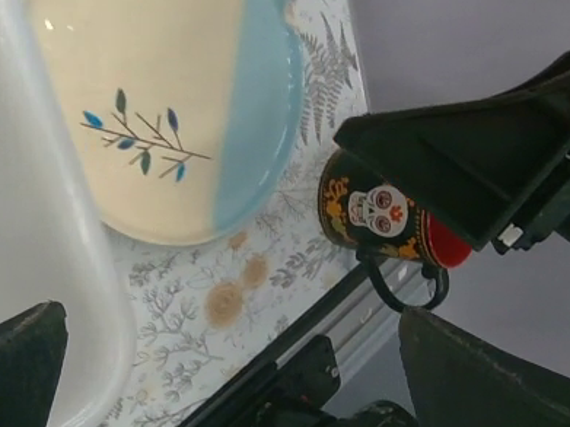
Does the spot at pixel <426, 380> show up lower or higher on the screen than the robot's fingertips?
lower

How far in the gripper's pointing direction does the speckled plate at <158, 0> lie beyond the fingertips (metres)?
0.237 m

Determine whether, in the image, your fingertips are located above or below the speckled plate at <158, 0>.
below

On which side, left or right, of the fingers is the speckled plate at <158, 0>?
left

